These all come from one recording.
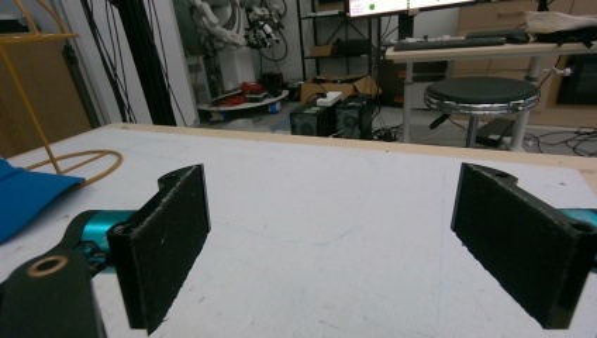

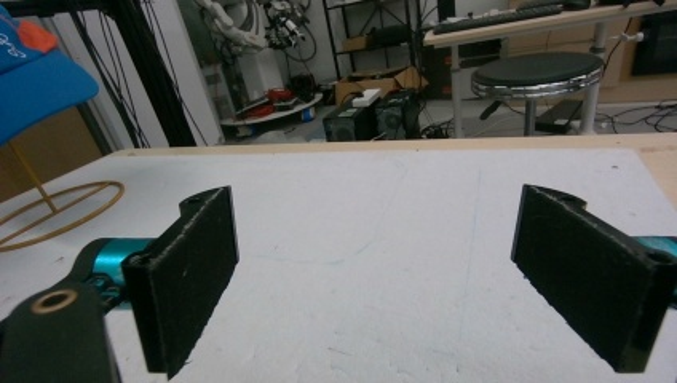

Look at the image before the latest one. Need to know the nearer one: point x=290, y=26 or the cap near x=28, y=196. The cap near x=28, y=196.
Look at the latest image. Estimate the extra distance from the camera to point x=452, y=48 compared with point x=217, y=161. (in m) 1.07 metres.
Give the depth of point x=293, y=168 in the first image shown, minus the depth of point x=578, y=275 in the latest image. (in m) 0.31 metres.
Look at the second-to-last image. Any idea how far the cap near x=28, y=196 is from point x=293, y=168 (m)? 0.29 metres.
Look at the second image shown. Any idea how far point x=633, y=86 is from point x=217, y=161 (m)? 2.51 metres.
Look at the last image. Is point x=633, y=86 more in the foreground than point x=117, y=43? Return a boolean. False
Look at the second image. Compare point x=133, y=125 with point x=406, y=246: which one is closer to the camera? Point x=406, y=246.
